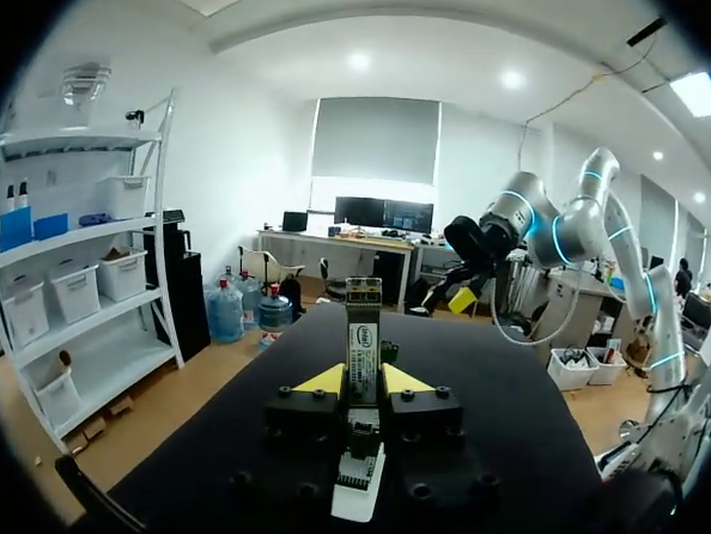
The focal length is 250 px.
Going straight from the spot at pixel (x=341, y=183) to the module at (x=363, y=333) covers three hundred twenty-six centimetres.
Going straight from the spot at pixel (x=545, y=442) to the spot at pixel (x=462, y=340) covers thirty-nine centimetres.
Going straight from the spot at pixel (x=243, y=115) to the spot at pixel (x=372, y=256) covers two hundred twenty-eight centimetres.
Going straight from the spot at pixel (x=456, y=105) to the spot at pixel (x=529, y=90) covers one hundred eight centimetres.
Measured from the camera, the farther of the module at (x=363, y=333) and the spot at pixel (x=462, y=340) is the spot at pixel (x=462, y=340).
